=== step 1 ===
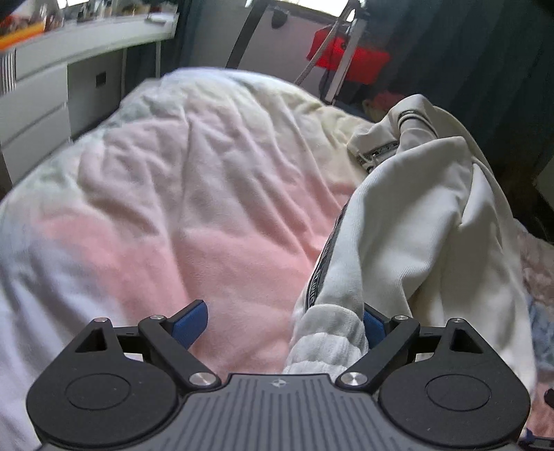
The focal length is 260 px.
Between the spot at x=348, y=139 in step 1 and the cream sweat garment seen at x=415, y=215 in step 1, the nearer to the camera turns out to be the cream sweat garment seen at x=415, y=215 in step 1.
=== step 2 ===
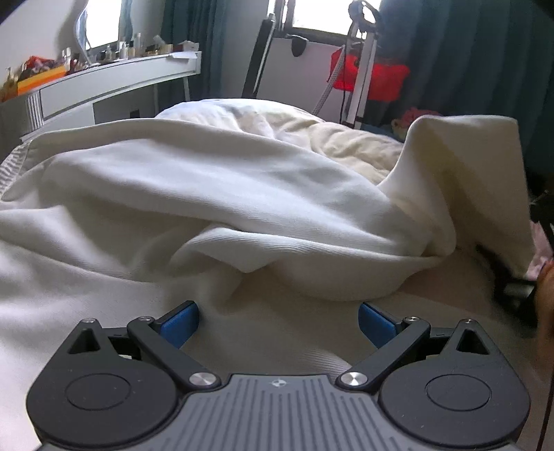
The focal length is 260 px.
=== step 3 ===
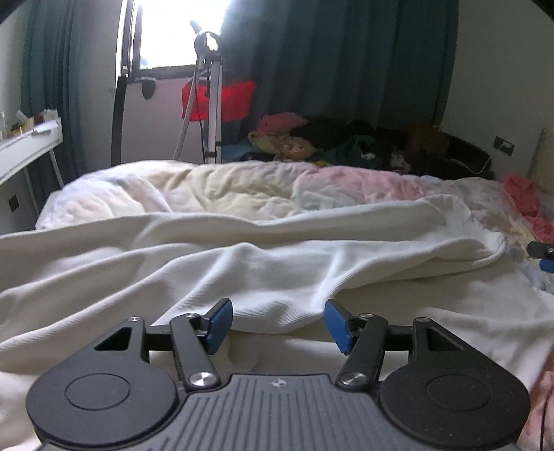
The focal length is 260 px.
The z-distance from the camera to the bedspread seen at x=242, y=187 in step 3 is 501mm.
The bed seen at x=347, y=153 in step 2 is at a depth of 386mm.
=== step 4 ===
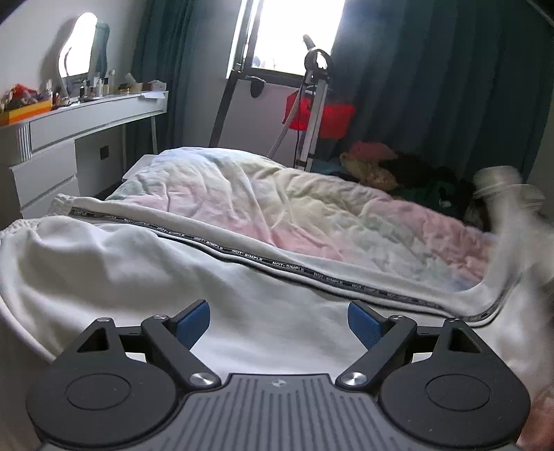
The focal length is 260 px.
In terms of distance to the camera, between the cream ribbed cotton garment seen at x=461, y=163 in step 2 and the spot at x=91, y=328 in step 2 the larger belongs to the cream ribbed cotton garment seen at x=461, y=163 in step 2.
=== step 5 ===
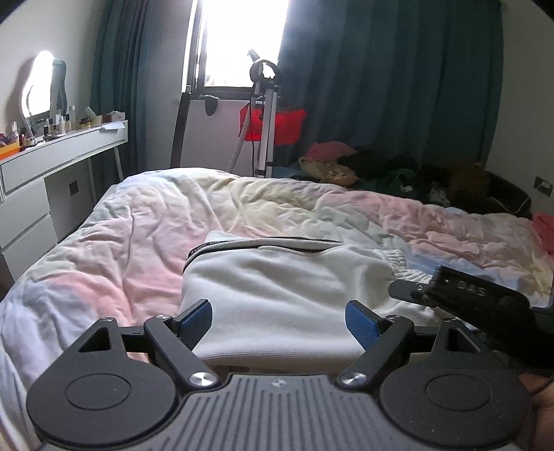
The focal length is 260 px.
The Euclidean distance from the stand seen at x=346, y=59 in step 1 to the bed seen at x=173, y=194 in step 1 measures 1008mm.
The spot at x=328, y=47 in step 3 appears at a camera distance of 1310mm.
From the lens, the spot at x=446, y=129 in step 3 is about 1617mm away.
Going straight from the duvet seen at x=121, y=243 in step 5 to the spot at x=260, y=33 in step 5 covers 1848mm.
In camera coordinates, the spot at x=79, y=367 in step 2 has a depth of 51mm.
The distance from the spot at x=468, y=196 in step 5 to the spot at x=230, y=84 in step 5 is 1776mm.
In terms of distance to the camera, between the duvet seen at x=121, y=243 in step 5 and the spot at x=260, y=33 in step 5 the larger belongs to the spot at x=260, y=33 in step 5.
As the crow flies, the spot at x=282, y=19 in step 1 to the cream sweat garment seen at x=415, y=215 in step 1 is 1578mm.
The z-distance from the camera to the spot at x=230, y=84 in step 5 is 1650mm.
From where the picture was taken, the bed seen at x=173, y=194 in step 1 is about 231mm away.
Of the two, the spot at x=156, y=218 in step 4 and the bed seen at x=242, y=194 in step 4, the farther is the bed seen at x=242, y=194 in step 4.
